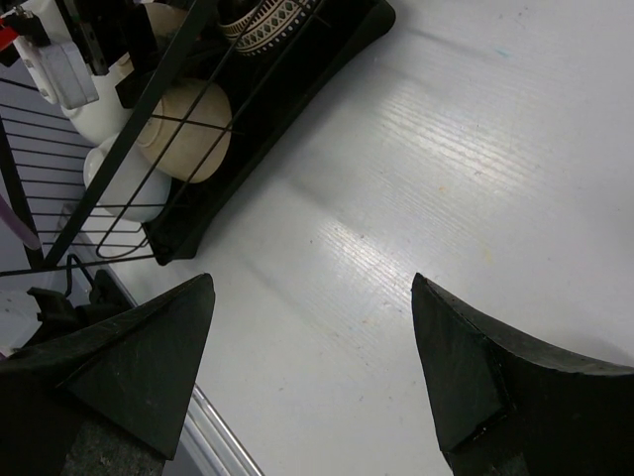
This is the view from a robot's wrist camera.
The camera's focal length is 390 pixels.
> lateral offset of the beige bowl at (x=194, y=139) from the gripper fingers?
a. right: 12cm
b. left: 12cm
b
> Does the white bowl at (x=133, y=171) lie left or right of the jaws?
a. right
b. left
b
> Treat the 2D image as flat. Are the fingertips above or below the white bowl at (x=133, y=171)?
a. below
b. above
a
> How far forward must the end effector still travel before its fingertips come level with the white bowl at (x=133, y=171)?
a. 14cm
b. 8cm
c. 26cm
c
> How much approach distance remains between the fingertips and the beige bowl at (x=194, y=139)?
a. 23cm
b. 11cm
a
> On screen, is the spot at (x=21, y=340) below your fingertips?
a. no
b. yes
b
